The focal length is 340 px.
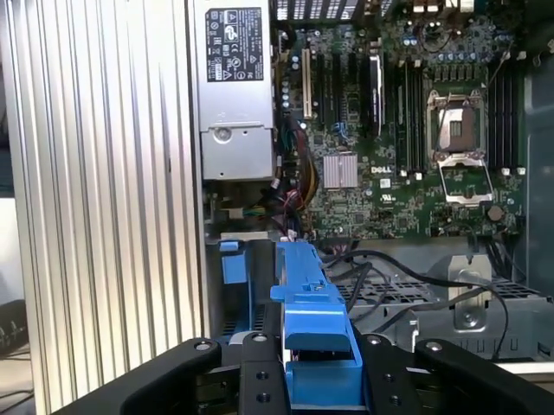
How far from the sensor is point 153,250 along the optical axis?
49.3 centimetres

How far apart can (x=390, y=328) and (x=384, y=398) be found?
0.326m

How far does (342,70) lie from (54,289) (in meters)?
0.514

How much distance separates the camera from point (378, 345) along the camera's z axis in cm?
10.4

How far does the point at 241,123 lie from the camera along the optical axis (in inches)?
12.16

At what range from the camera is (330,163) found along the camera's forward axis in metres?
0.452

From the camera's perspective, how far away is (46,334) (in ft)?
1.637

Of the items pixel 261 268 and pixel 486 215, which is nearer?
pixel 261 268

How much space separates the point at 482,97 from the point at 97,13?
1.753 ft

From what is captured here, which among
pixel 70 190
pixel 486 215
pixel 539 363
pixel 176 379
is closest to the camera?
pixel 176 379

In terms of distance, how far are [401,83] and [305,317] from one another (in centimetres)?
42.9

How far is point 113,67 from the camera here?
47.3 cm

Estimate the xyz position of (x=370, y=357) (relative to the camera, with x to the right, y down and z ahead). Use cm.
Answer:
(2.7, 4.2, 9.7)

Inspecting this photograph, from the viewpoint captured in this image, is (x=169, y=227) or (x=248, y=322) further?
(x=169, y=227)

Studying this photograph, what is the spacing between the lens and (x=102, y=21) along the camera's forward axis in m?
0.467

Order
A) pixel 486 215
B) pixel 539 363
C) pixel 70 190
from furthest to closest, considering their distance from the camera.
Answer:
pixel 70 190
pixel 486 215
pixel 539 363

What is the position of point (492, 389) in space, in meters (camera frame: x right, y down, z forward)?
(0.054, 0.045, 0.085)

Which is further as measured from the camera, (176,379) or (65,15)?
(65,15)

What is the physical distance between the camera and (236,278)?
12.82 inches

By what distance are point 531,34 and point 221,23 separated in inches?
15.87

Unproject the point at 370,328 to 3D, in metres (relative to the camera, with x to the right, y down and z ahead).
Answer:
(0.105, 0.132, 0.385)

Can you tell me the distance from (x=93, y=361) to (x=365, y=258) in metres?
0.422

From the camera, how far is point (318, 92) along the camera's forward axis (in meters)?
0.452
